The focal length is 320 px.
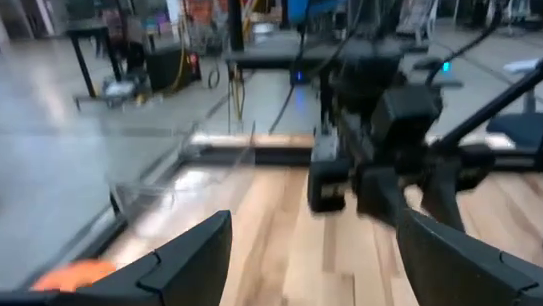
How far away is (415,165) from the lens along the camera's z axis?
30.9cm

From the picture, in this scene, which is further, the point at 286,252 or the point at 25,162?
the point at 25,162

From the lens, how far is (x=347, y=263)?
42.2cm

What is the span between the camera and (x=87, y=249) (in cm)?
46.8

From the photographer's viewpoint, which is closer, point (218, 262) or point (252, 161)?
point (218, 262)

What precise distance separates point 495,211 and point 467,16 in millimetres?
5467

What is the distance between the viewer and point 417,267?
0.089 meters

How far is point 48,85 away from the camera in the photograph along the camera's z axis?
16.632 feet

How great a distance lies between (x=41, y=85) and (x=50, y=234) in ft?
13.493

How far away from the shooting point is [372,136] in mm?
323

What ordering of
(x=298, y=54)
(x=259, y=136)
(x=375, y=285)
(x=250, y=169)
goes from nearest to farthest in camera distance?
(x=375, y=285) < (x=250, y=169) < (x=259, y=136) < (x=298, y=54)

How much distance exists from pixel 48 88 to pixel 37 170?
2796mm

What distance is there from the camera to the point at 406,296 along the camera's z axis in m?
0.366

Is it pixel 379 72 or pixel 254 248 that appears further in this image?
pixel 254 248

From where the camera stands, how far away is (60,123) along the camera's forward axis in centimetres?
368.1

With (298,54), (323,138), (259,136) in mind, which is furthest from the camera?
(298,54)

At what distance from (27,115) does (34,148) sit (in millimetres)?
1146

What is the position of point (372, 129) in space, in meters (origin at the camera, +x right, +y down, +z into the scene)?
(0.102, -0.023, 0.322)

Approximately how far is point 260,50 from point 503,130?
104.4 cm

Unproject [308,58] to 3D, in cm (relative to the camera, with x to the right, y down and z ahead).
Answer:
(12.1, -30.4, 105.5)

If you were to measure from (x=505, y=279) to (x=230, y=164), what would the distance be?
0.648 metres

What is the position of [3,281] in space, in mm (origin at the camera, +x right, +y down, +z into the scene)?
(-1333, 642, 1640)

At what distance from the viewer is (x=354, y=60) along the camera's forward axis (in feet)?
1.084
